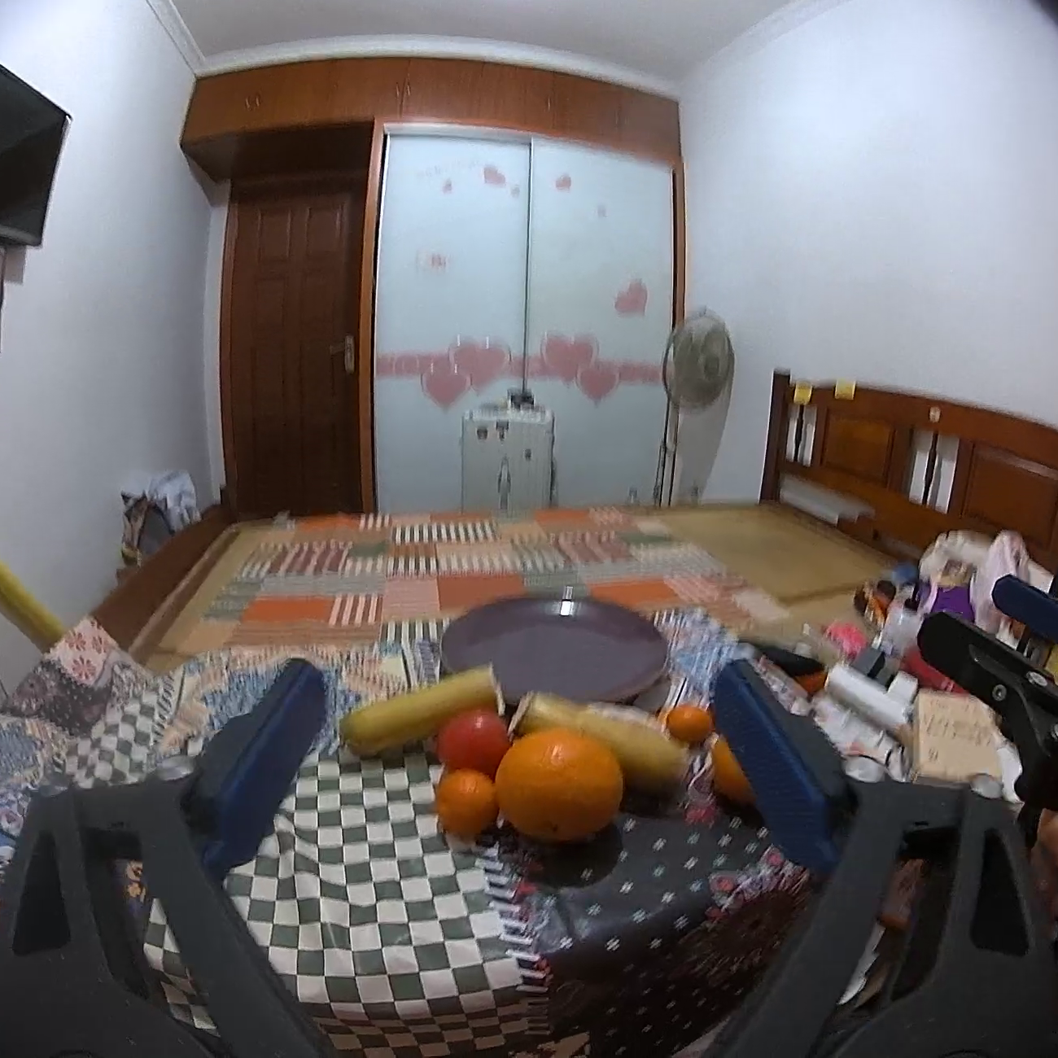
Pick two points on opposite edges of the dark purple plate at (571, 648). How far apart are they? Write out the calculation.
Actual size ≈ 19.3 cm
Edge pixels: (441, 651), (667, 651)
Apparent size = 667 − 441 = 226 px
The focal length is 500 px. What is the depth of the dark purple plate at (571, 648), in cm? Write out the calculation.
Depth = focal length × actual size / apparent size = 500 × 19.3 / 226 = 42.7 cm
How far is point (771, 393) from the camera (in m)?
1.71
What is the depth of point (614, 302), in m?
2.24
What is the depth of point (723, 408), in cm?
208.6
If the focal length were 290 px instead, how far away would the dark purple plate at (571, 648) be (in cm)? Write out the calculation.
Depth = focal length × actual size / apparent size = 290 × 19.3 / 226 = 24.8 cm
